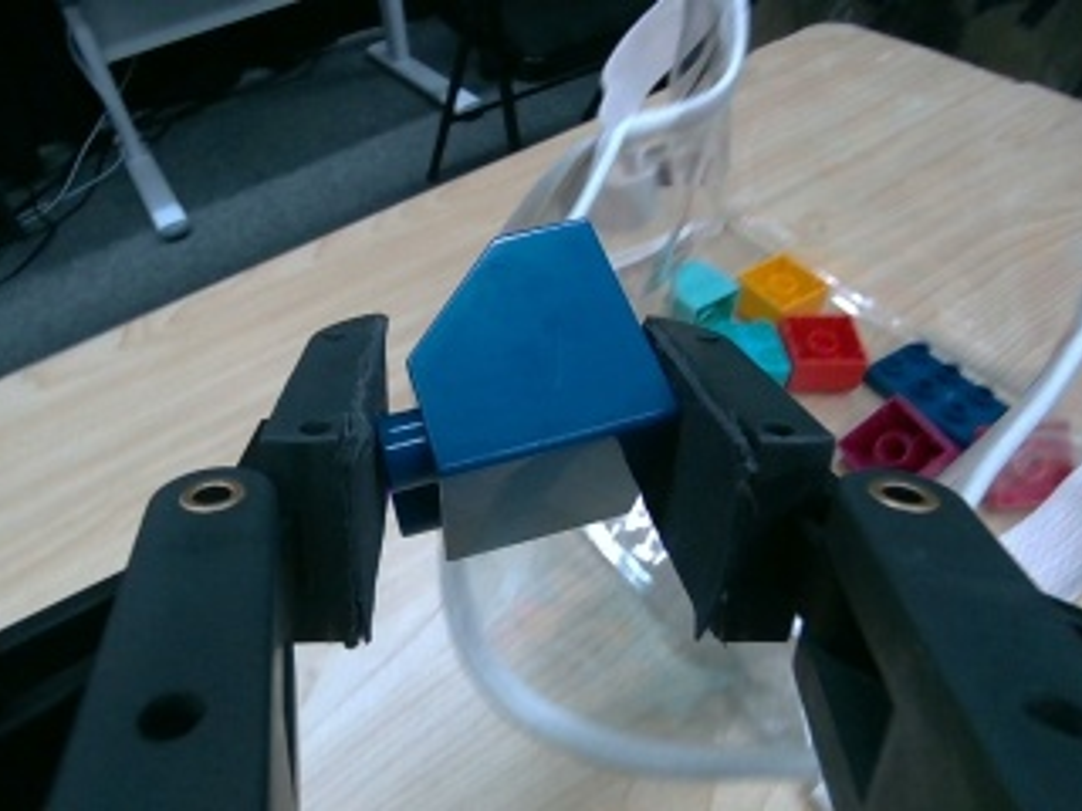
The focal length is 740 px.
In reality, the block at x=819, y=336 is 0.032 meters wide.
The depth at the block at x=819, y=336 is 0.338 meters.
